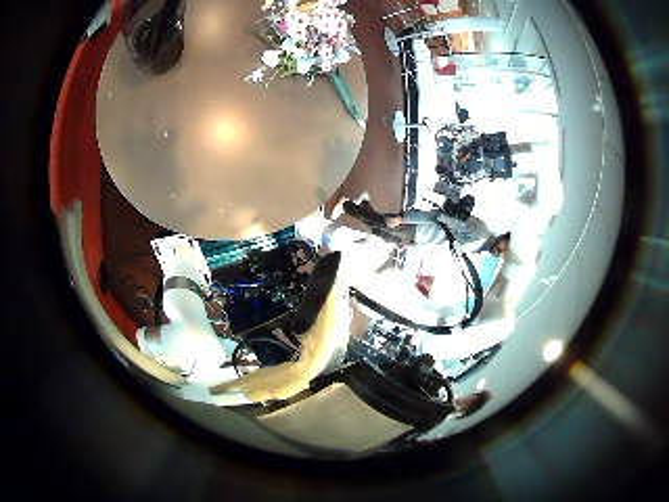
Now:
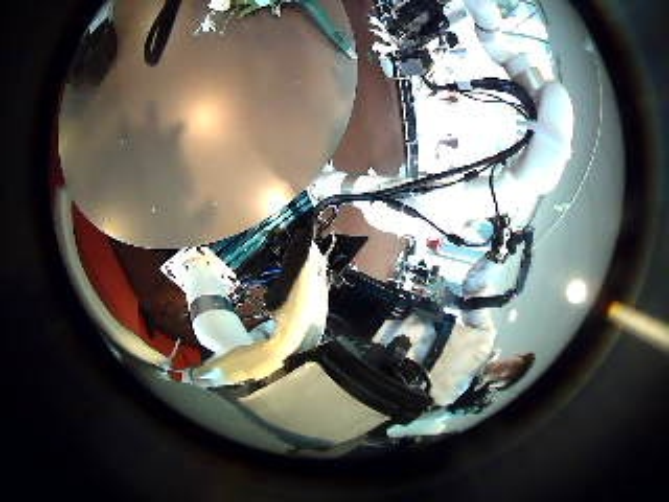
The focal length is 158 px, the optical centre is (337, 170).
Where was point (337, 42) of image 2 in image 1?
[352, 112]
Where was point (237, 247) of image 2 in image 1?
[220, 253]
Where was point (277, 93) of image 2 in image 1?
[293, 143]
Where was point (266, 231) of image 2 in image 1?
[250, 249]
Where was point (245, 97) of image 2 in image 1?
[269, 140]
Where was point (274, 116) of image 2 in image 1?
[286, 160]
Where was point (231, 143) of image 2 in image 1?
[247, 170]
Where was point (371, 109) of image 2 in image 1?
[375, 168]
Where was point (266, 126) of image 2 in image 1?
[278, 166]
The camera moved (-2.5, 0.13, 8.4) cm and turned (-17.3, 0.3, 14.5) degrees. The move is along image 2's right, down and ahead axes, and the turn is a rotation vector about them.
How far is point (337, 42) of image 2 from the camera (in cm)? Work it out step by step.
In image 1: (352, 112)
Lens distortion: too large to triangulate
Depth ≈ 41.2 cm
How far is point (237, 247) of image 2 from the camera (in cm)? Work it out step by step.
In image 1: (220, 253)
Lens distortion: too large to triangulate
Depth ≈ 34.1 cm
